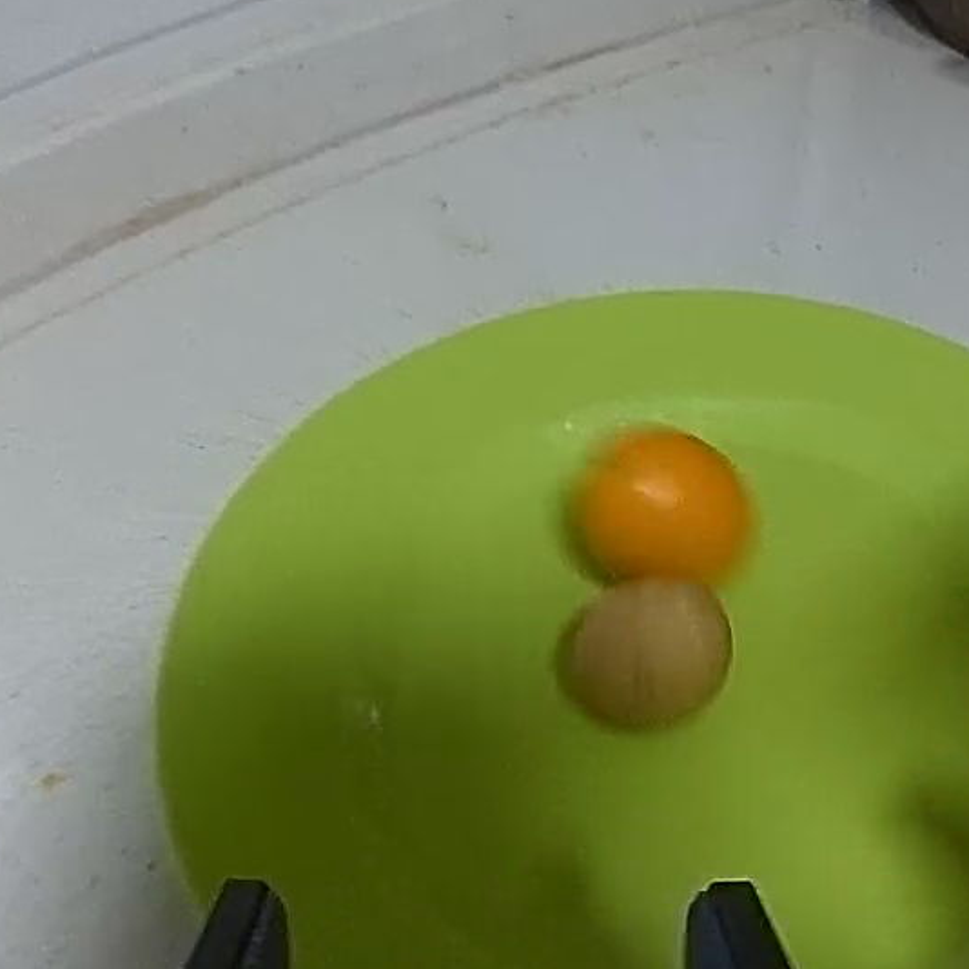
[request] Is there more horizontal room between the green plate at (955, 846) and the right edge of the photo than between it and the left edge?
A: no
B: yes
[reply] A: no
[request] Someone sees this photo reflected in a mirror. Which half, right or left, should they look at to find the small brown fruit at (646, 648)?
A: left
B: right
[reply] A: left
